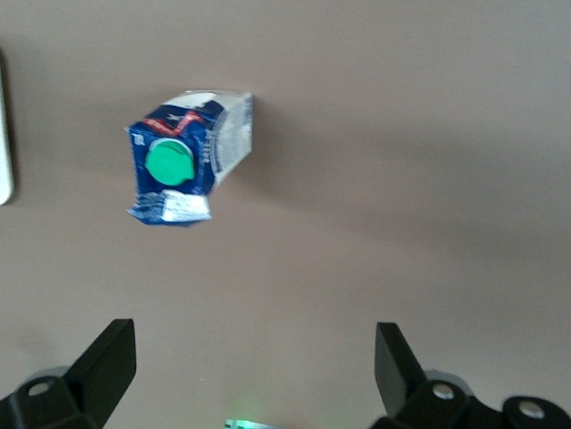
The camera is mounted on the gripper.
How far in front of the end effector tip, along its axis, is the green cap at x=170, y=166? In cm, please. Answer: Roughly 14.2 cm
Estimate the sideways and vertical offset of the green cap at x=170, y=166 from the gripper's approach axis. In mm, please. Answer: Left: 73 mm and up: 56 mm
